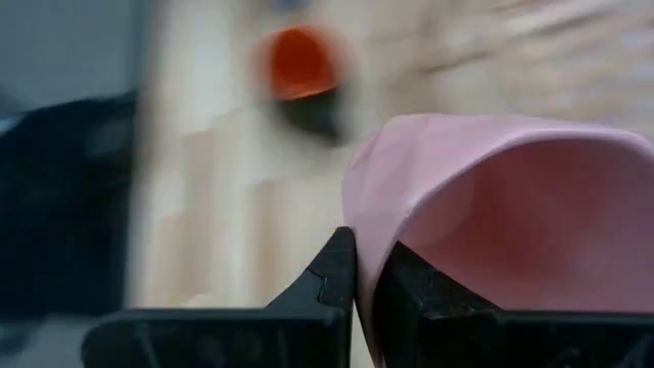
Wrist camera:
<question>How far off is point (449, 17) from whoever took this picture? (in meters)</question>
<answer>0.479</answer>
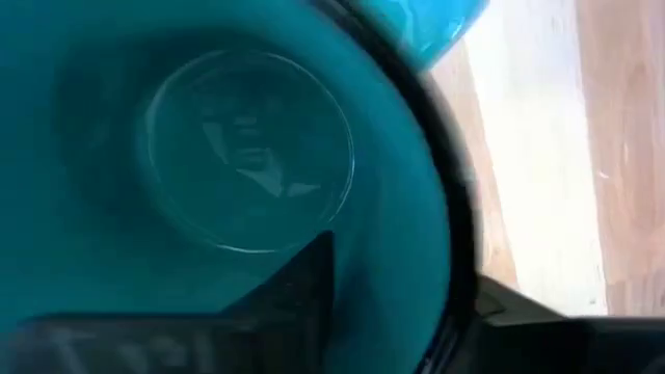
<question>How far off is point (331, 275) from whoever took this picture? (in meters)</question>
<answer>0.089</answer>
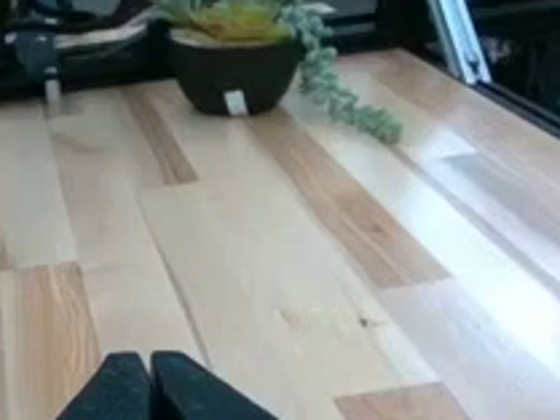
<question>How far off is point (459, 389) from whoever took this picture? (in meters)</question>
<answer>0.386</answer>
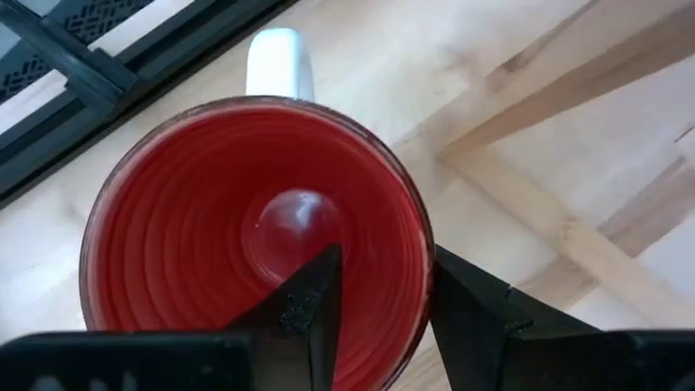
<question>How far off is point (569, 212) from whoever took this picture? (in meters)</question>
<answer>0.194</answer>
